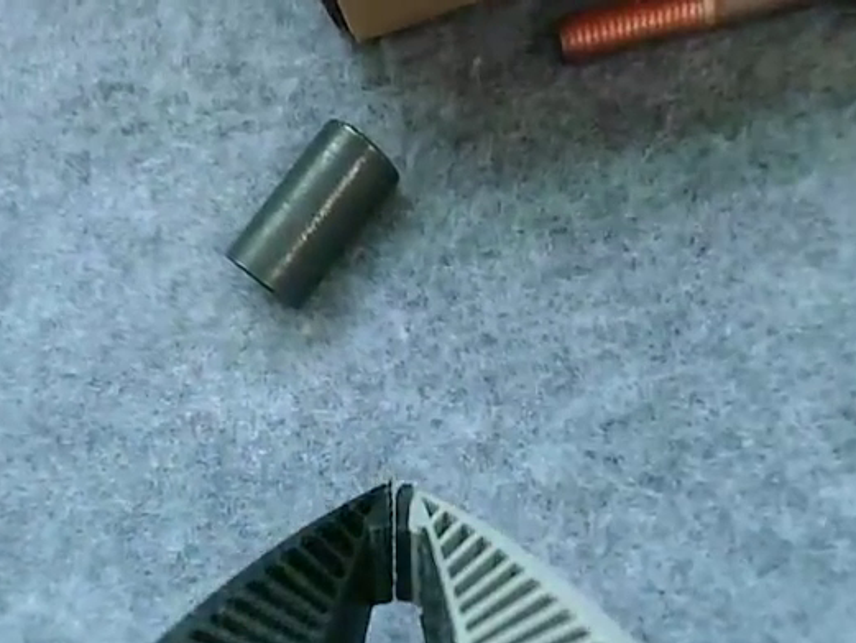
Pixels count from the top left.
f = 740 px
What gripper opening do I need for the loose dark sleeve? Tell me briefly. 1.7 centimeters
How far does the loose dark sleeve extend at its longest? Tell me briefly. Roughly 3.3 centimeters.
